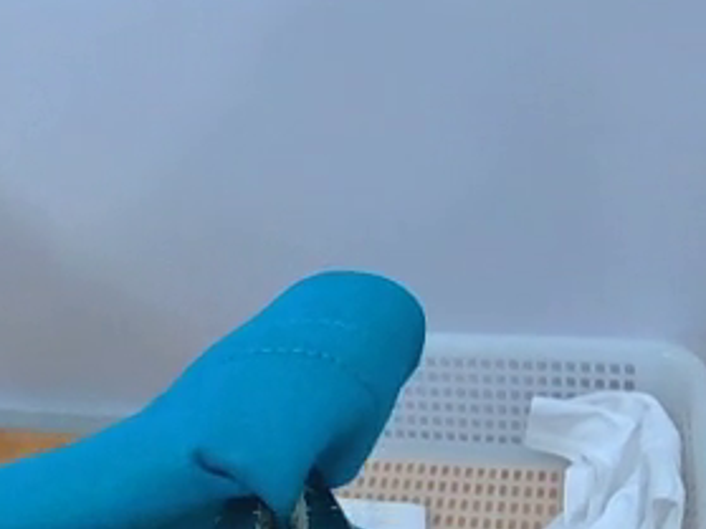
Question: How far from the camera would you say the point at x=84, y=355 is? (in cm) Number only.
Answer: 86.0

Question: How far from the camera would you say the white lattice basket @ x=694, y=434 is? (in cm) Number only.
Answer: 65.8

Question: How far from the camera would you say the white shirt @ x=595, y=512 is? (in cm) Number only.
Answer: 67.8

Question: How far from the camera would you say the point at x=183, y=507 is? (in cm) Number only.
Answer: 13.1

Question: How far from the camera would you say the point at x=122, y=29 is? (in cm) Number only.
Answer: 62.6

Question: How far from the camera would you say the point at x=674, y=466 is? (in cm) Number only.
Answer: 64.1

